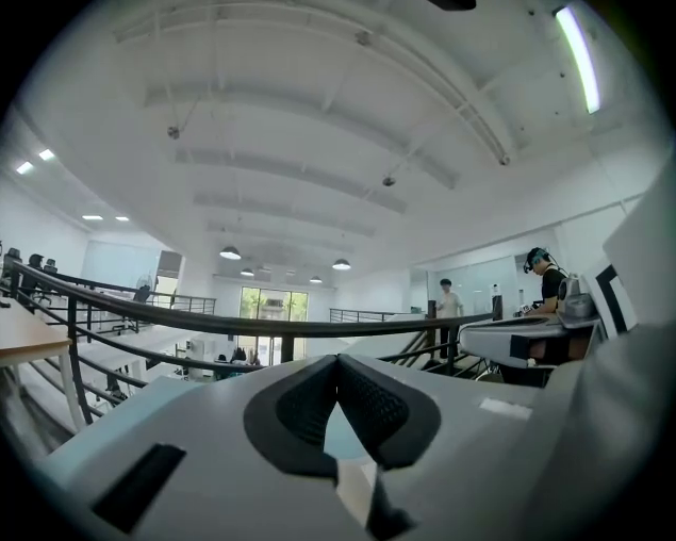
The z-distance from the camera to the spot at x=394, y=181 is 7 ft.
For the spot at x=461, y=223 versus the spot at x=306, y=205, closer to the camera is the spot at x=461, y=223.
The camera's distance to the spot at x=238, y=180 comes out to 11 ft.
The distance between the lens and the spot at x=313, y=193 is 13 ft.
